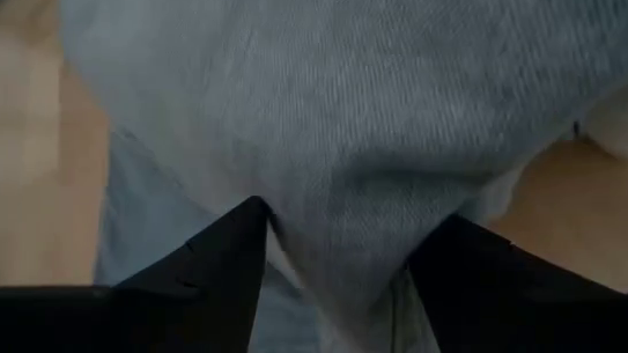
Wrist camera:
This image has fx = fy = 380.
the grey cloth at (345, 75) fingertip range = 4.2 centimetres
